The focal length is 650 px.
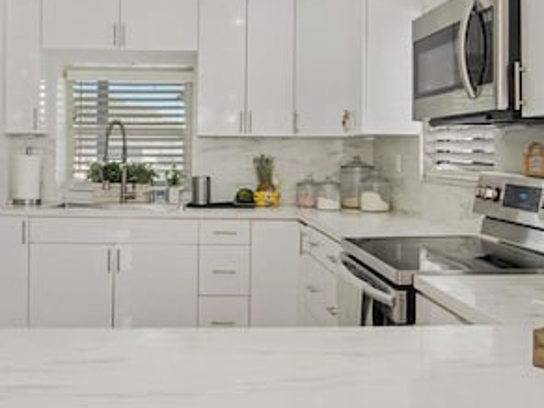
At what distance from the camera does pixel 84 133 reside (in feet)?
14.9

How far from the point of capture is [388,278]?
2.14 m

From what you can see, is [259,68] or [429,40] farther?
[259,68]

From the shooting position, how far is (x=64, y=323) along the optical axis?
3.89m

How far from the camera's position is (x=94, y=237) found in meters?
3.86

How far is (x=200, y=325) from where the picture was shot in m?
3.93

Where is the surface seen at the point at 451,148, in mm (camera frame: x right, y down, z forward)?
(914, -296, 3440)

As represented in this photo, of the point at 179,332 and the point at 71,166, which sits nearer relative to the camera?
the point at 179,332

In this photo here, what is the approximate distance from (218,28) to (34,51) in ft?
3.94

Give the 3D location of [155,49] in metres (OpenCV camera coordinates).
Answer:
(-0.76, -1.01, 4.11)

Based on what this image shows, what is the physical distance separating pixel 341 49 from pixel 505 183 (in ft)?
5.92

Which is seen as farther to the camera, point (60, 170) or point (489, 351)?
point (60, 170)

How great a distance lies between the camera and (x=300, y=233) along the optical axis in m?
3.89

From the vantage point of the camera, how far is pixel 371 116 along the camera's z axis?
3610mm

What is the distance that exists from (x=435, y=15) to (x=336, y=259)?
3.79 ft

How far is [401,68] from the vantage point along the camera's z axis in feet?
11.9

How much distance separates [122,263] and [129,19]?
5.12ft

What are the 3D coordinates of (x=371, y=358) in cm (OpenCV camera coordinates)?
(17, 26, 116)

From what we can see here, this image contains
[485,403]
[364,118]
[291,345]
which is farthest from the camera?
[364,118]

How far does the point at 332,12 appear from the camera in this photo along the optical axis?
3988 mm

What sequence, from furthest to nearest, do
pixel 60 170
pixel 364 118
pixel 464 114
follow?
pixel 60 170 → pixel 364 118 → pixel 464 114

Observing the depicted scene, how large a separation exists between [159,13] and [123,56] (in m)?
0.46

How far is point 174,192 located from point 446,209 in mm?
1896
